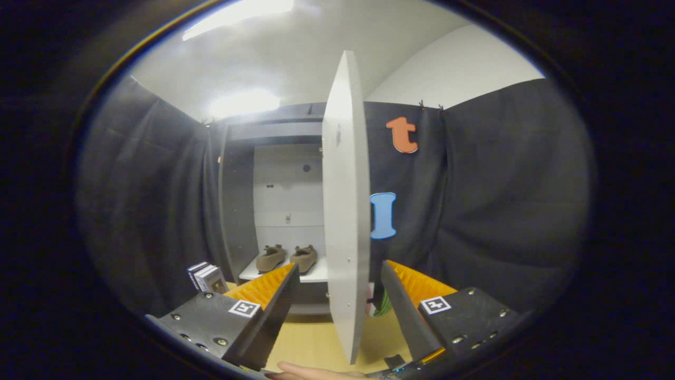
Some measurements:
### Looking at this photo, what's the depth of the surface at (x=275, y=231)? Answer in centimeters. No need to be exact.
Approx. 83 cm

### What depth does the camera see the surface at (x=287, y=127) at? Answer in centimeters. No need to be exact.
Approx. 57 cm

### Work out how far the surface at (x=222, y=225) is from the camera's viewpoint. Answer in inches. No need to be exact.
Approx. 19 in

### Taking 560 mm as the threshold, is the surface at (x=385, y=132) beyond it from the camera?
Yes

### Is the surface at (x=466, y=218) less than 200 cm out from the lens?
Yes

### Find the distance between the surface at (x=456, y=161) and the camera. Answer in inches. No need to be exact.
Approx. 40 in

